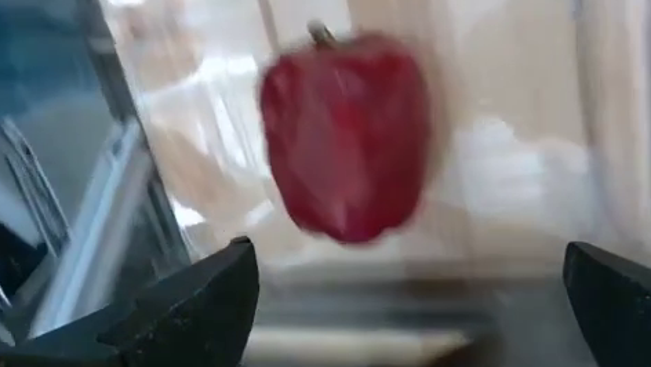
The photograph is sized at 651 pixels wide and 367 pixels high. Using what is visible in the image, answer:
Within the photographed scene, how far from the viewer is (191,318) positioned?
0.074m

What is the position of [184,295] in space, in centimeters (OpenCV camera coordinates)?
(-2.3, 1.8, 7.5)

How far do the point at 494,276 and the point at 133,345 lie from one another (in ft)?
0.590

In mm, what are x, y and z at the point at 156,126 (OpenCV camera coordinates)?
(-95, -32, 264)

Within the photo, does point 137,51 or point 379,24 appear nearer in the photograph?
point 379,24

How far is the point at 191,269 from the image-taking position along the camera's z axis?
0.286 ft

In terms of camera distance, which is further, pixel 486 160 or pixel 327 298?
pixel 327 298

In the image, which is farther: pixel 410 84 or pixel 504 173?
pixel 504 173

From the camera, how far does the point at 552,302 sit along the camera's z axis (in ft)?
0.641

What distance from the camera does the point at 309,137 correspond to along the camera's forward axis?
0.514 feet

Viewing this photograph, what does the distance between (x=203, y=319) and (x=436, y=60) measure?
149 mm

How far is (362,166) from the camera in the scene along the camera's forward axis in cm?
15.3

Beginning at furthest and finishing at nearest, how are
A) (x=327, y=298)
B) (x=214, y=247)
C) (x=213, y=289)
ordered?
(x=214, y=247) > (x=327, y=298) > (x=213, y=289)

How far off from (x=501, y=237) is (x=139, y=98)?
208mm

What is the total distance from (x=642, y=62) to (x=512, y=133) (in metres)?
0.054

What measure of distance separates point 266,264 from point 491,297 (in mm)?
127

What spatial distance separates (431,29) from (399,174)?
67 millimetres

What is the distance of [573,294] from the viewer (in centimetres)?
9.5

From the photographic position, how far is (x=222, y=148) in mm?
250

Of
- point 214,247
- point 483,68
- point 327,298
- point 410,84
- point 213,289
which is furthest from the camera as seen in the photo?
point 214,247

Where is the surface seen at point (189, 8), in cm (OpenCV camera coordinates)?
(-6.7, -8.7, 23.1)

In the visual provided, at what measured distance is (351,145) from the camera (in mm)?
150

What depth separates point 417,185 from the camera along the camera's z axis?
0.562ft
